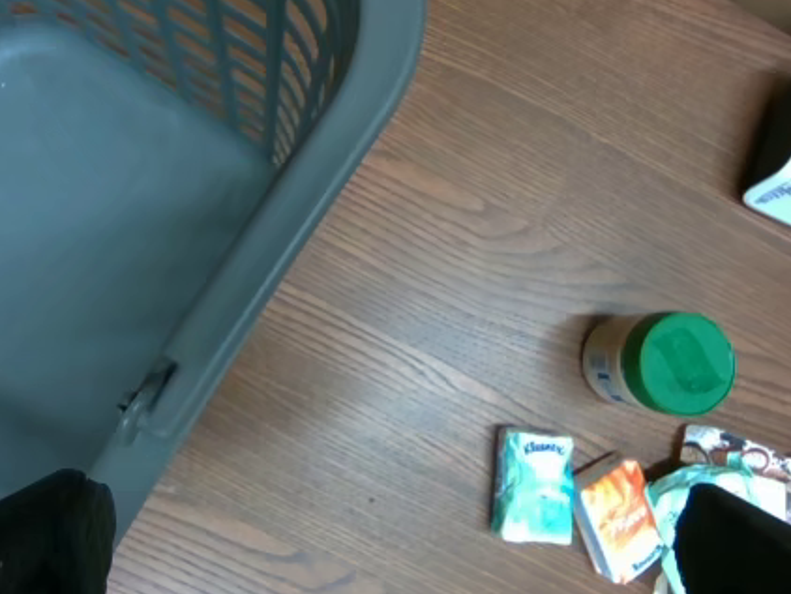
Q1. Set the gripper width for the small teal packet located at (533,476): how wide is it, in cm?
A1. Probably around 5.2 centimetres.

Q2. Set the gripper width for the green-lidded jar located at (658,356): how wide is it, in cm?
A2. Probably around 6.1 centimetres.

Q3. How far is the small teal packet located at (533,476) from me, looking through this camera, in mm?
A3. Around 415 millimetres.

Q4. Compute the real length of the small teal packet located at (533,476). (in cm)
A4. Looks like 7.5 centimetres.

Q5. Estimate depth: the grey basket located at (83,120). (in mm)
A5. About 400 millimetres.

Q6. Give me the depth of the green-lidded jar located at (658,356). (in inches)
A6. 14.9 inches from the camera.

